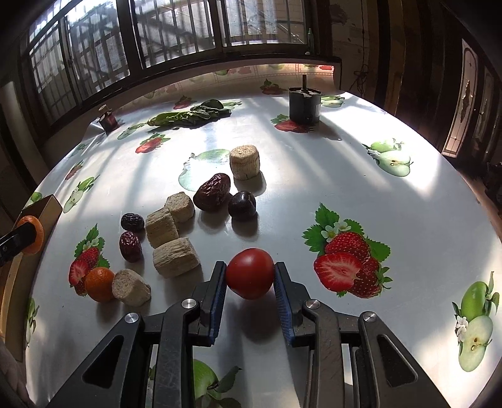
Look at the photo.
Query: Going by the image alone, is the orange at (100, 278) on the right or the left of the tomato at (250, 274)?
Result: Left.
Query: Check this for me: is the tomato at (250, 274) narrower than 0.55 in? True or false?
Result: False.
